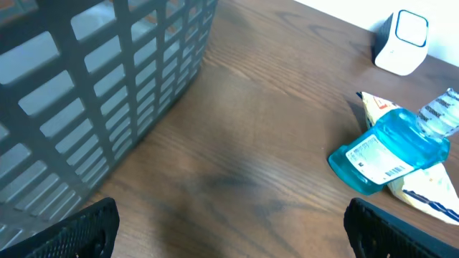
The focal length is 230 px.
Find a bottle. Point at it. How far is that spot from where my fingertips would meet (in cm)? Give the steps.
Where the fingertips would meet: pixel (229, 211), depth ≈ 9.5 cm
Bottle: pixel (404, 145), depth ≈ 25.6 cm
Forward = object depth − fingertip depth = 25.6 − 9.5 = 16.1 cm
Right of the fingertips ≈ 19.2 cm
Down from the fingertips ≈ -1.5 cm
Total distance = √(forward² + right² + down²) = √(16.1² + 19.2² + (-1.5)²) = 25.1 cm
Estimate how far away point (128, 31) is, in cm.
16.2
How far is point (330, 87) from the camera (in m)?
0.450
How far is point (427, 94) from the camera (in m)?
0.515
